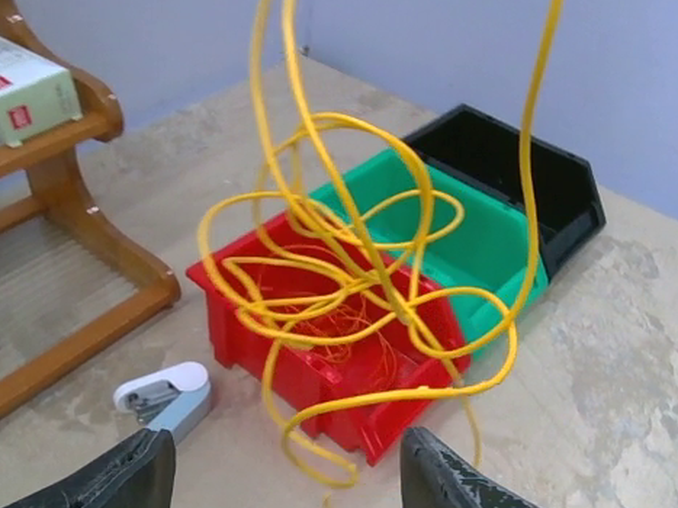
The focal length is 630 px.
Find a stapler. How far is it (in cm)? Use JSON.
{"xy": [169, 396], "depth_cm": 43.4}
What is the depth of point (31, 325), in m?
0.494
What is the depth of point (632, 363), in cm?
51.7
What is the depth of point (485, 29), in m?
0.715
